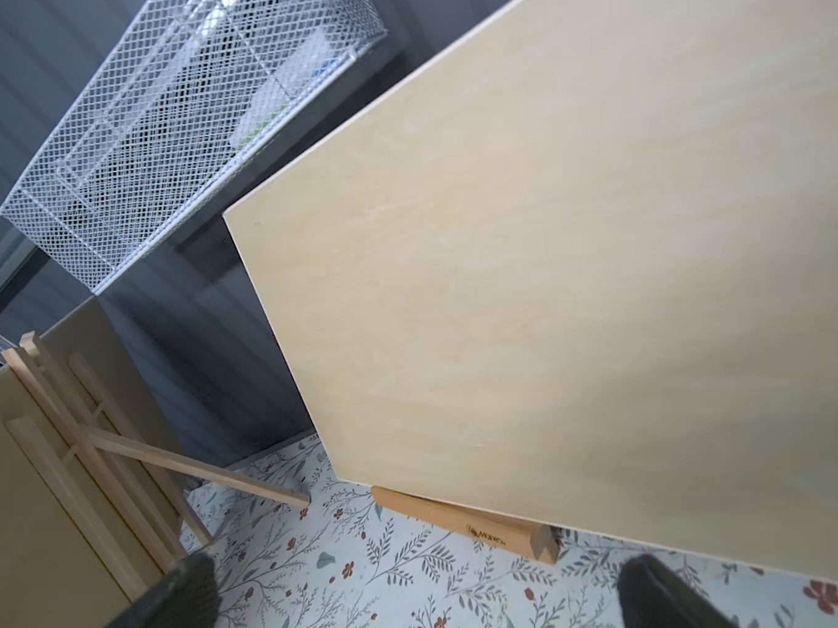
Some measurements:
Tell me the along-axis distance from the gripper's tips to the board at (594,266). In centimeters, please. 14.8 centimeters.
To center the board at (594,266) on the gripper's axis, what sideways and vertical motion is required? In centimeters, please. 8.6 centimeters to the right; 2.4 centimeters up.
